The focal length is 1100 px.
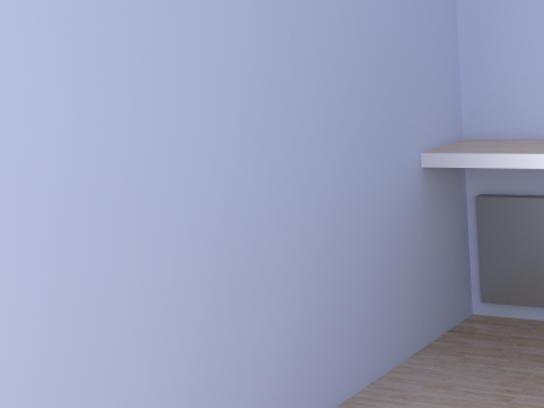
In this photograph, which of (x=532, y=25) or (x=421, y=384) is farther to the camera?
(x=532, y=25)

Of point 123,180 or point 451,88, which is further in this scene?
point 451,88

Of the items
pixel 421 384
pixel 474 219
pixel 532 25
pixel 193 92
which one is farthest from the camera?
pixel 474 219

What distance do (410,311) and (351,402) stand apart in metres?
0.62

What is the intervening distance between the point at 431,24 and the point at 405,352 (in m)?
1.42

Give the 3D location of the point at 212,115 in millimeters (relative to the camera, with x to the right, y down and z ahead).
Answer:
(-186, -279, 3464)

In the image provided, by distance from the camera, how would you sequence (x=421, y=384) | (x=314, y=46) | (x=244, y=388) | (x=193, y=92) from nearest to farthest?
1. (x=193, y=92)
2. (x=244, y=388)
3. (x=314, y=46)
4. (x=421, y=384)

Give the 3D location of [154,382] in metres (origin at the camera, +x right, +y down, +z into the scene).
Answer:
(-0.34, 0.52, 3.28)

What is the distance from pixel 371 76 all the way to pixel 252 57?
0.83 metres

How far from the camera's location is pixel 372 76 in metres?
4.34

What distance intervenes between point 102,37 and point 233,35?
0.62 m

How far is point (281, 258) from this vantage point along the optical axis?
3825 mm

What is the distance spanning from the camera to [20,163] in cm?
281

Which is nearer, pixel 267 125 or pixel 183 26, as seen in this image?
pixel 183 26

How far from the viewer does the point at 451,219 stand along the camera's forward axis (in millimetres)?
4999

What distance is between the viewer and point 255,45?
12.0ft

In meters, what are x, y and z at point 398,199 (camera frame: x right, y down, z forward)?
(0.53, -0.02, 4.56)

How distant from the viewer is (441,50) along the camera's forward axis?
4863 millimetres

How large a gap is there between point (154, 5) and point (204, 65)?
287mm

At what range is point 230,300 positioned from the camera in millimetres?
3580

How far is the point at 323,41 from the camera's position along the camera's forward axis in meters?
4.01

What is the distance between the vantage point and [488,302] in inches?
200

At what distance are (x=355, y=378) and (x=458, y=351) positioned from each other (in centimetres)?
63
